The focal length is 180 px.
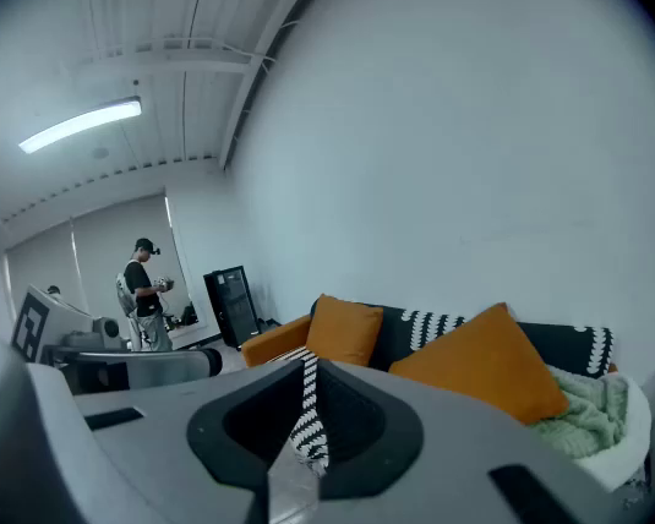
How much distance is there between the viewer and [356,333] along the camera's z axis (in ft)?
2.697

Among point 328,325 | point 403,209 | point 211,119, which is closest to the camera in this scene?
point 403,209

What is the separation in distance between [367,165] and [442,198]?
1.281ft

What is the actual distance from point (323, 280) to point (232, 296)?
136.8 cm

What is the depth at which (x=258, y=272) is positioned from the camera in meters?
2.678

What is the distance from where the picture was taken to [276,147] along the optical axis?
4.776 feet

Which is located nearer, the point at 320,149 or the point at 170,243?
the point at 320,149

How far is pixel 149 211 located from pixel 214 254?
4.318ft

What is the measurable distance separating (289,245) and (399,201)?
1126mm

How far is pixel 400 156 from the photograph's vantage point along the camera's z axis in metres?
0.698

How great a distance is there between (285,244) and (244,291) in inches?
36.64

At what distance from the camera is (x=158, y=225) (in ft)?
7.344

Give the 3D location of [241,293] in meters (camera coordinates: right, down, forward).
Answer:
(-1.057, 0.382, 2.128)

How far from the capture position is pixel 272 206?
1763 millimetres

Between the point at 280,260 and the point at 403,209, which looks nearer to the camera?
the point at 403,209

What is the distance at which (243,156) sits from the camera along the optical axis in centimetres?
210.9

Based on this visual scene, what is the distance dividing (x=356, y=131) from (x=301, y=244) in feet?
2.998

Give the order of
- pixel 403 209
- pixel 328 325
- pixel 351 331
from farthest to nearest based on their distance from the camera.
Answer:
pixel 328 325 → pixel 351 331 → pixel 403 209

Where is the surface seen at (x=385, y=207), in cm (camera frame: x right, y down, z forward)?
(26.7, -25.2, 83.1)

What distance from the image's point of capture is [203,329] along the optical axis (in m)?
2.448

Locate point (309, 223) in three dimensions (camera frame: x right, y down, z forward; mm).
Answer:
(-133, -284, 1344)

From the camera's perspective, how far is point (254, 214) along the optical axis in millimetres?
2243

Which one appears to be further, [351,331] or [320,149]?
[320,149]
